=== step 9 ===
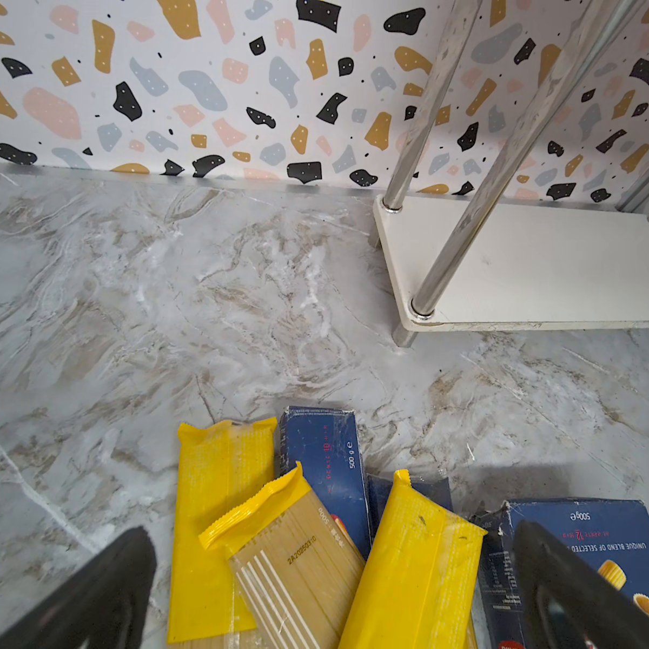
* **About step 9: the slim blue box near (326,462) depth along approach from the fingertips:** 18.6 cm
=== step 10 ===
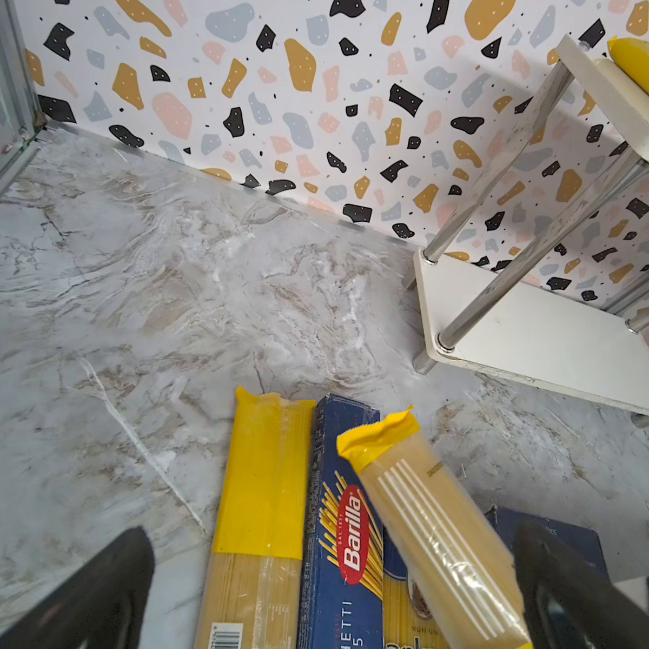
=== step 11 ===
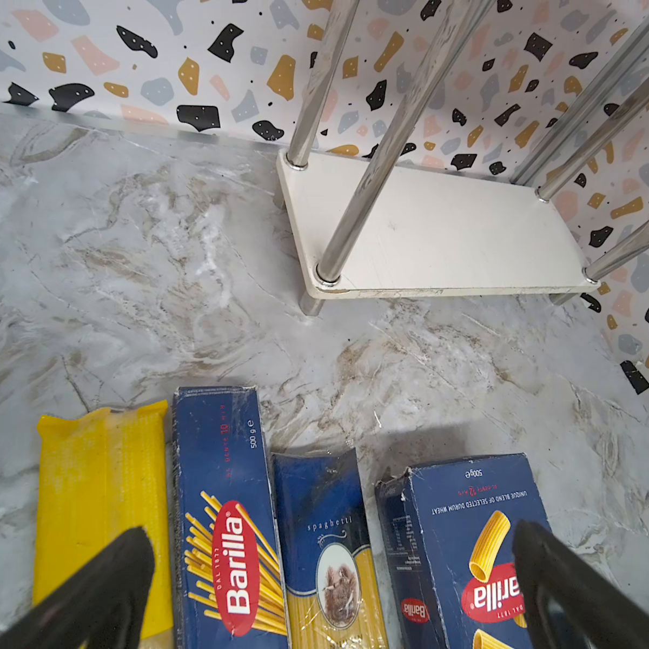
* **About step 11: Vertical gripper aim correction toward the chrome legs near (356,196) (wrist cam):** Up
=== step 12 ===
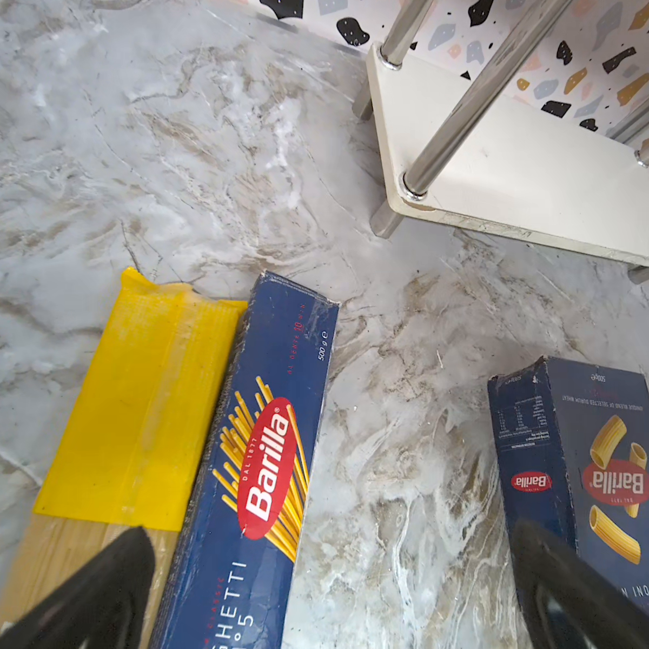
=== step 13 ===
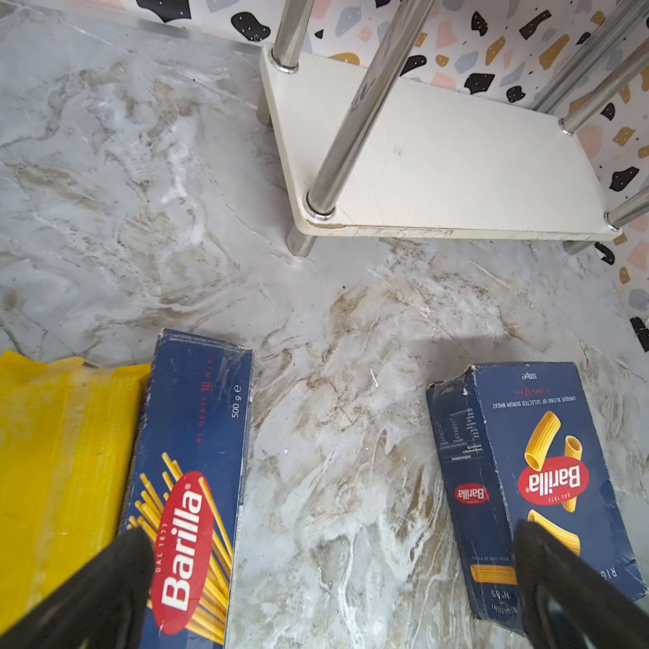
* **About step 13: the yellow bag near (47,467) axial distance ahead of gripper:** 10.1 cm
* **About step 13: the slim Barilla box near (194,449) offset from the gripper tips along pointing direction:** 12.3 cm
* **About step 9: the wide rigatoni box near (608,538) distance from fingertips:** 32.9 cm
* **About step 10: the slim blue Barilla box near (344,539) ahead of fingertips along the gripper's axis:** 16.1 cm
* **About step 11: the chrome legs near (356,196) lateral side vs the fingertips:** Right
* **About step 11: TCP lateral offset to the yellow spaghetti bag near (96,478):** Left by 17.6 cm
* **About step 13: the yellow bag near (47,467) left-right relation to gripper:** Left
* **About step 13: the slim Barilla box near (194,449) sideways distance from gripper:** Left by 9.4 cm
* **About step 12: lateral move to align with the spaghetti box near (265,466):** Left by 4.5 cm
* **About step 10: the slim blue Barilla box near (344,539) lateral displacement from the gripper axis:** Right by 0.8 cm
